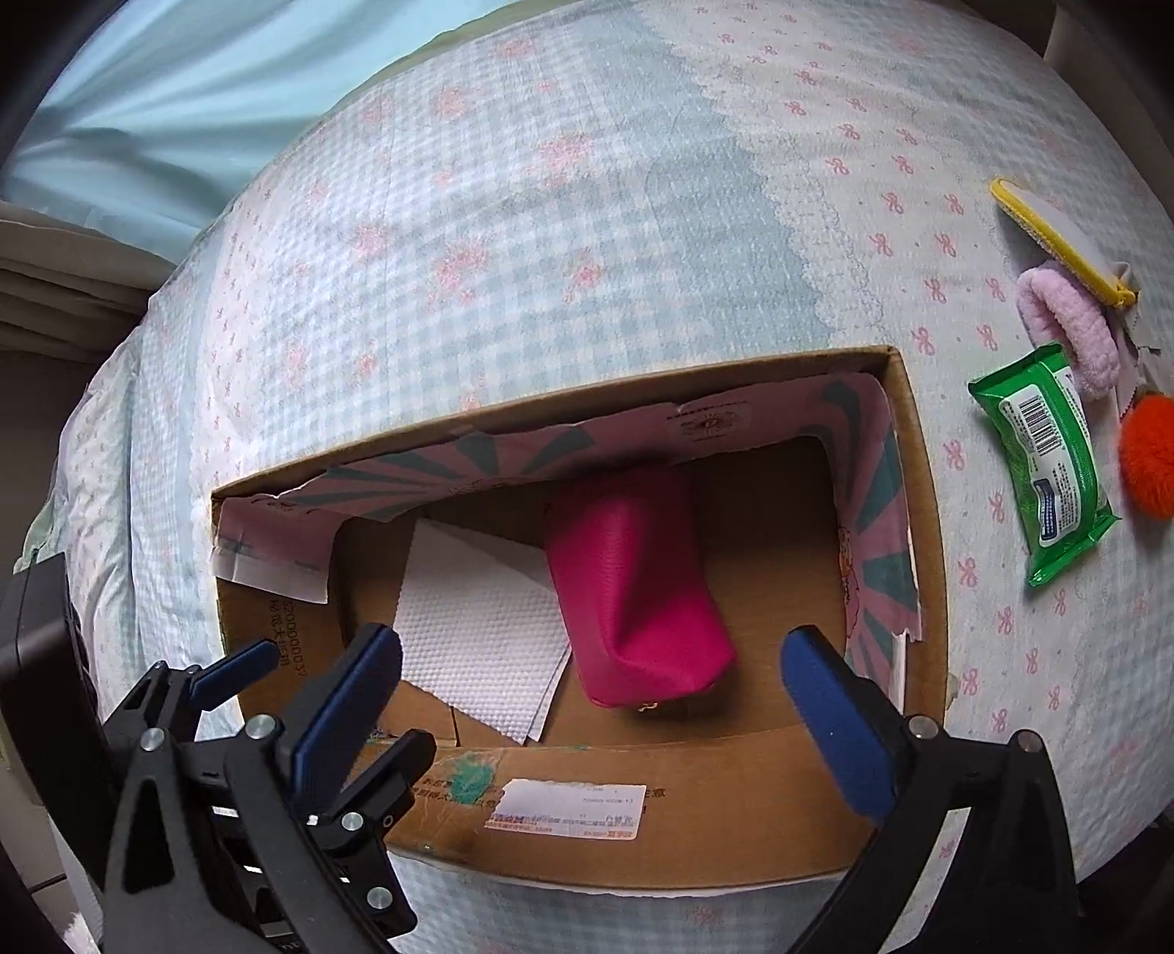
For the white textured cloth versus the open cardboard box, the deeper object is the white textured cloth.
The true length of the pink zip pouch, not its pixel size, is 9.5 centimeters.
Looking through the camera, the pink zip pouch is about 17.0 centimeters away.
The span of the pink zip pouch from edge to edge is 6.3 centimeters.
